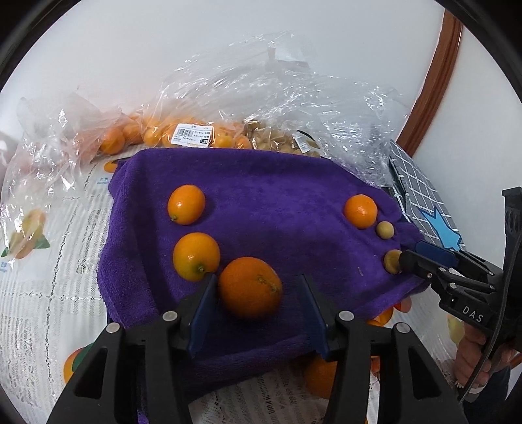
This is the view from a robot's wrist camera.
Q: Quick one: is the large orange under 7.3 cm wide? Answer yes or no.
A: Yes.
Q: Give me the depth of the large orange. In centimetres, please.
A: 10.5 cm.
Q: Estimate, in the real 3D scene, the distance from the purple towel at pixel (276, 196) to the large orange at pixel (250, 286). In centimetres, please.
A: 14.4 cm.
